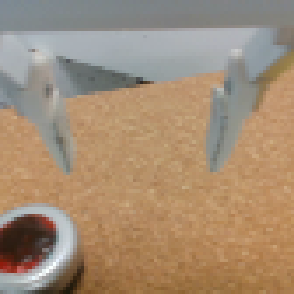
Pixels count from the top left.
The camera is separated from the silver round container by 228 mm.
